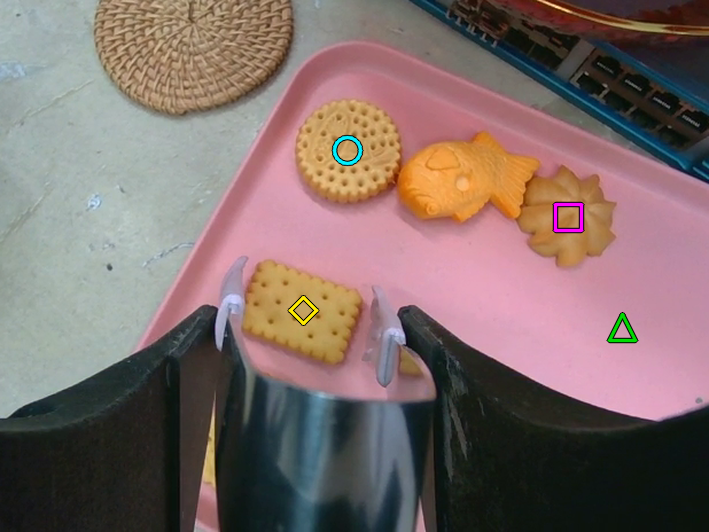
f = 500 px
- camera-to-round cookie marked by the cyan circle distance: 22.1 centimetres
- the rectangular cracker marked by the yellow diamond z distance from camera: 20.8 centimetres
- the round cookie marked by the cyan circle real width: 4.7 centimetres
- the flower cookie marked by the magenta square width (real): 3.7 centimetres
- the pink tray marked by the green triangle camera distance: 21.2 centimetres
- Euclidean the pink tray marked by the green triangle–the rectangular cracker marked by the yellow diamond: 13.7 centimetres
